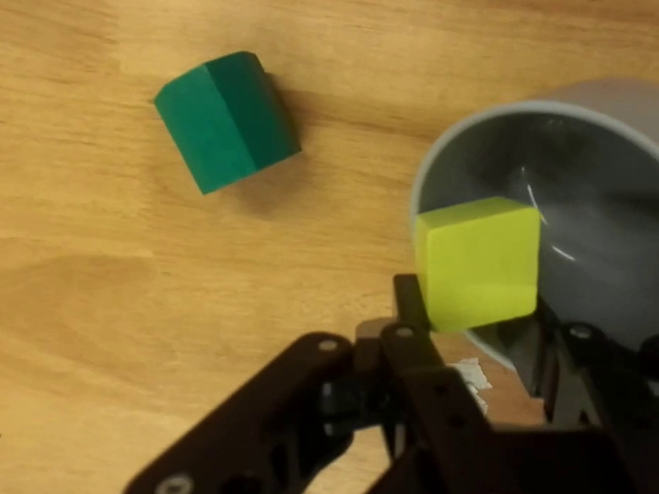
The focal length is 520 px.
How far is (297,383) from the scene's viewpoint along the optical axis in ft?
0.347

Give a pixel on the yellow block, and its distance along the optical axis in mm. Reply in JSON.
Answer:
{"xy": [481, 269], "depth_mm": 130}

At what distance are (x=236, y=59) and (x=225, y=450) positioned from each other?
13.1 cm

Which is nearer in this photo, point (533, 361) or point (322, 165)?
point (533, 361)

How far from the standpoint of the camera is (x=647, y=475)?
0.071 meters

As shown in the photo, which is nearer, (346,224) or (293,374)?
(293,374)

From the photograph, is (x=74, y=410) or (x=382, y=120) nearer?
(x=382, y=120)

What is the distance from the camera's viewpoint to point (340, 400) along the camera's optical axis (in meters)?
0.117

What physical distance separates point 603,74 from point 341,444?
157 millimetres

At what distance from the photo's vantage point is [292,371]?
0.363ft

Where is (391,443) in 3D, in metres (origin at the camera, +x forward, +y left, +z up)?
(0.115, -0.014, -0.044)

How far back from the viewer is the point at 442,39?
0.190m

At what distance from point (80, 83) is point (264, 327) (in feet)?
0.412

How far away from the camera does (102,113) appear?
222 mm

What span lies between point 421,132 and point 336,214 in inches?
1.84

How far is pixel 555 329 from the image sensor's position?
127 millimetres

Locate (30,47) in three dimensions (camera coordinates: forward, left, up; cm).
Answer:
(22.0, 12.0, 8.1)

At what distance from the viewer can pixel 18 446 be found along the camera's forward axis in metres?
0.275
